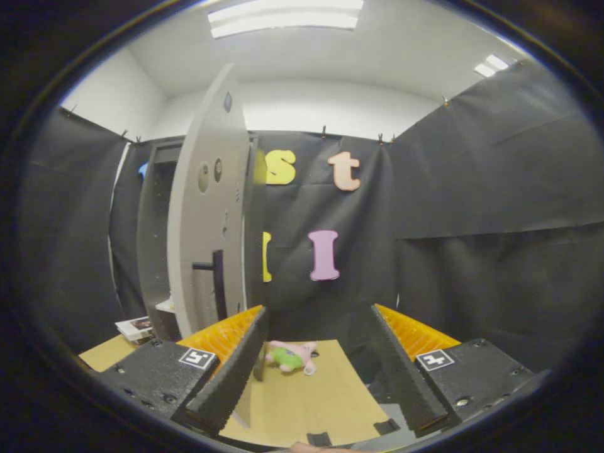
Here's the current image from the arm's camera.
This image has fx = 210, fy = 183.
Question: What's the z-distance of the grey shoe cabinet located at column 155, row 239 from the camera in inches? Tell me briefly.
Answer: Looks like 23.0 inches.

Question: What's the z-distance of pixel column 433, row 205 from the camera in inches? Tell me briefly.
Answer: Looks like 30.1 inches.

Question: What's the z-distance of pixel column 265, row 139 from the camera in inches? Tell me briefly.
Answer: Looks like 45.3 inches.

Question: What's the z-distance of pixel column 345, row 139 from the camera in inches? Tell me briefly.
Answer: Looks like 44.9 inches.

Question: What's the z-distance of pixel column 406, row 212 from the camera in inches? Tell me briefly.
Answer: Looks like 37.7 inches.

